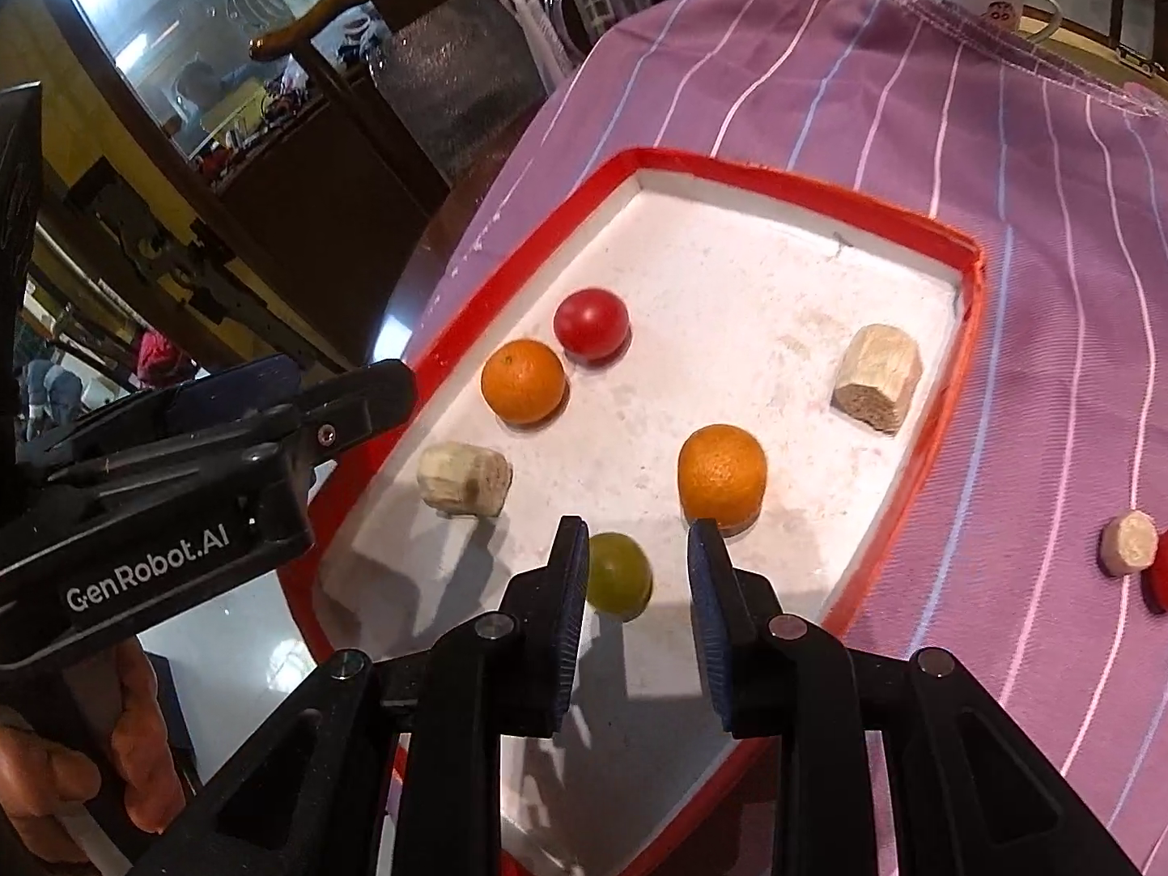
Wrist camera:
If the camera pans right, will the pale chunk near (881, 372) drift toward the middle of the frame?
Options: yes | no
yes
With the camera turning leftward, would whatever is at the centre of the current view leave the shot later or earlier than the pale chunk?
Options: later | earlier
later
